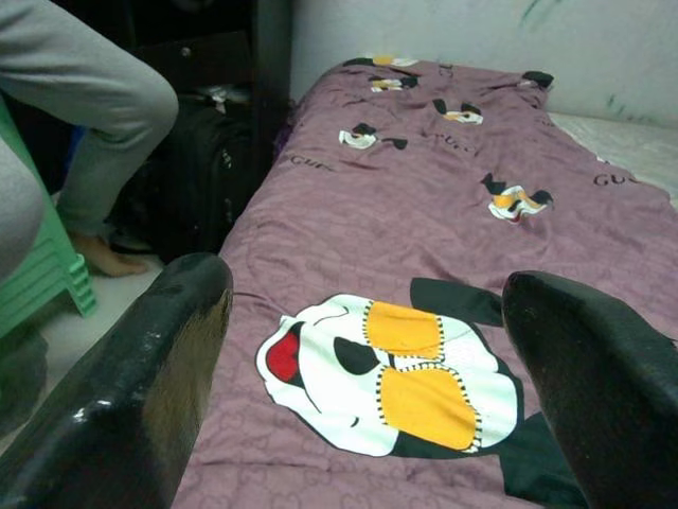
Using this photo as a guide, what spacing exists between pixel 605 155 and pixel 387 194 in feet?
2.116

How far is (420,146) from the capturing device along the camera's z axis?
79.4 centimetres

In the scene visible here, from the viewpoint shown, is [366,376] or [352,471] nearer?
[352,471]

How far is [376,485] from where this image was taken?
0.233m

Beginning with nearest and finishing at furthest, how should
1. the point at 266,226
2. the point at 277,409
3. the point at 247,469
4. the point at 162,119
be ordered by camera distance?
the point at 247,469 → the point at 277,409 → the point at 266,226 → the point at 162,119

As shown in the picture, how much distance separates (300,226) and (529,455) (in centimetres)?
33.3

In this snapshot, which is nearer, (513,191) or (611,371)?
(611,371)

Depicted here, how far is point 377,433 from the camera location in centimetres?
27.0

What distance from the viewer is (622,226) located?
1.901ft

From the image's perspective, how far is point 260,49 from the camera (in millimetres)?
977

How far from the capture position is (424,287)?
0.417 metres

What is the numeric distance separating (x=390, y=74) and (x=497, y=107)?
297 mm

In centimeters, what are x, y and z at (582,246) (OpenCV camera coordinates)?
(29.2, -0.5, 52.2)

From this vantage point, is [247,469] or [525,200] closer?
[247,469]

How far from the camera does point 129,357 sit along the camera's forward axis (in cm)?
6.0

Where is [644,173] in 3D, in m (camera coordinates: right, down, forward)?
(0.618, -0.157, 0.878)

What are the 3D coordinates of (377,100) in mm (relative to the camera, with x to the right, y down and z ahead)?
(87, -354, 1018)

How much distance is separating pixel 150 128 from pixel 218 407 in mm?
673

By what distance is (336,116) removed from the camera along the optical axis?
35.59 inches

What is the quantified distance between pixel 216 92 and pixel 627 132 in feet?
3.614

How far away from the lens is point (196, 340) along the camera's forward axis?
0.076 meters

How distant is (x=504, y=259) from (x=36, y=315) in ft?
3.004

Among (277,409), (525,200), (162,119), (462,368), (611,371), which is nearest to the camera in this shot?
(611,371)
